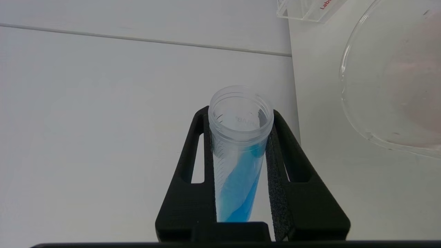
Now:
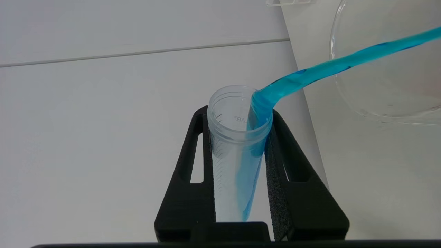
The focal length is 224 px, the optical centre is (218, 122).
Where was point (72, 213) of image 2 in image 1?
[28, 198]
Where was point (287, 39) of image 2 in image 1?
[289, 55]
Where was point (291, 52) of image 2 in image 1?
[292, 68]
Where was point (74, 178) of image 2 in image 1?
[39, 160]
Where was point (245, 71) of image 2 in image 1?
[243, 79]
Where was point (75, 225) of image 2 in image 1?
[29, 212]
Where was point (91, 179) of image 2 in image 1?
[58, 164]
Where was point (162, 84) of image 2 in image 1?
[154, 76]
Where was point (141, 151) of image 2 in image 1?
[119, 143]
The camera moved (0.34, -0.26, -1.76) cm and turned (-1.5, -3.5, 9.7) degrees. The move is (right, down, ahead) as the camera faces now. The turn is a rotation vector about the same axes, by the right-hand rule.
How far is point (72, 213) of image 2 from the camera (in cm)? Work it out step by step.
Same point in image 1: (28, 198)
Lens distortion: small
Corrected for the turn = (28, 198) rotated by (1.5, 3.5, -9.7) degrees = (66, 216)
Disparity in x = 66 - 72 = -6 px, too small to triangulate
Depth ≈ 32.8 cm
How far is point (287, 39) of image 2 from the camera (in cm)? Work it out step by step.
Same point in image 1: (289, 55)
Lens distortion: small
Corrected for the turn = (289, 55) rotated by (1.5, 3.5, -9.7) degrees = (292, 35)
Disparity in x = 292 - 287 = 5 px, too small to triangulate
Depth ≈ 44.2 cm
